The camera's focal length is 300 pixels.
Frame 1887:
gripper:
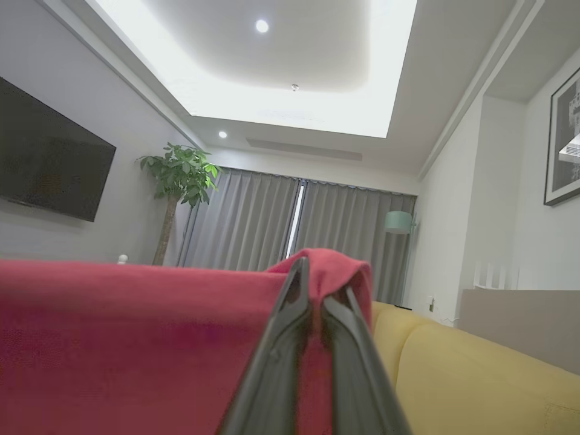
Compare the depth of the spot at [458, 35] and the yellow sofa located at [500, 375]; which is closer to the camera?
the yellow sofa located at [500, 375]
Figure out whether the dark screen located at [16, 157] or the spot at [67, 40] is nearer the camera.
the dark screen located at [16, 157]
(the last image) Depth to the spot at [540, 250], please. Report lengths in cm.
roughly 135 centimetres
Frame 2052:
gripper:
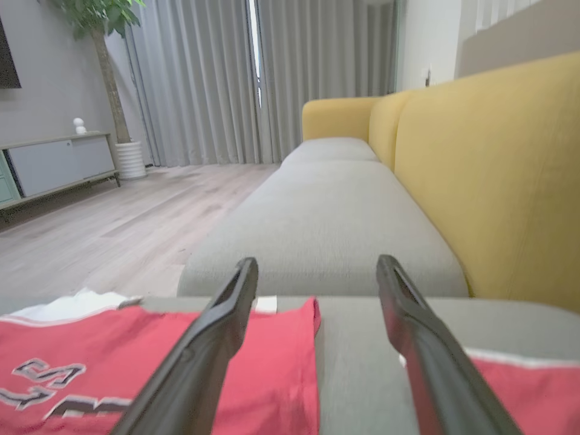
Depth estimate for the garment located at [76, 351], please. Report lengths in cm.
roughly 30 centimetres
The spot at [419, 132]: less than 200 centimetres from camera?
yep
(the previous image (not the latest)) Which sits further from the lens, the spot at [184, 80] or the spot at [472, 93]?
the spot at [184, 80]
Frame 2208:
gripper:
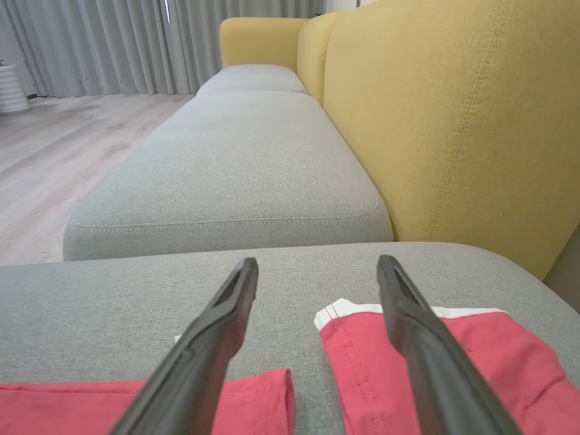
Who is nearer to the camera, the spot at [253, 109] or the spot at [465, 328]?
the spot at [465, 328]
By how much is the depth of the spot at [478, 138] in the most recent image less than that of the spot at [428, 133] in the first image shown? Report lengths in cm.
243 centimetres
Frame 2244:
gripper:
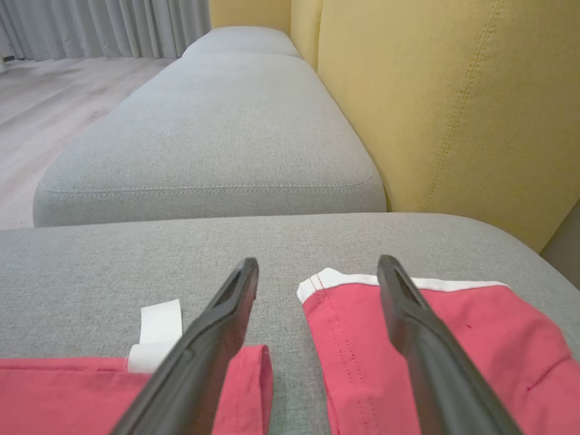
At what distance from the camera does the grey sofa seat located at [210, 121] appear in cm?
roughly 56 centimetres
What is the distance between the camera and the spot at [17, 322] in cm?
roughly 20 centimetres
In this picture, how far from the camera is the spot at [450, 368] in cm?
roughly 6 centimetres
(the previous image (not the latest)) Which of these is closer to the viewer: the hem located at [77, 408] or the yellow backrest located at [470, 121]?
the hem
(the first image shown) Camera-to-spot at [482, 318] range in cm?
roughly 129 centimetres
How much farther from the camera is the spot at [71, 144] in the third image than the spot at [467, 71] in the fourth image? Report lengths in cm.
153 centimetres
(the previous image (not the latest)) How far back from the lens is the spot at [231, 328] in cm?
roughly 8 centimetres
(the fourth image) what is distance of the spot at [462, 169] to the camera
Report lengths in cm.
roughly 41 centimetres
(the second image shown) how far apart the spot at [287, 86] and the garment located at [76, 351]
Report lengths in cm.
roughly 350 centimetres
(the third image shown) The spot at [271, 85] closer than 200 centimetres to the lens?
yep
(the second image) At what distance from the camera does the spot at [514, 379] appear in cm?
roughly 20 centimetres
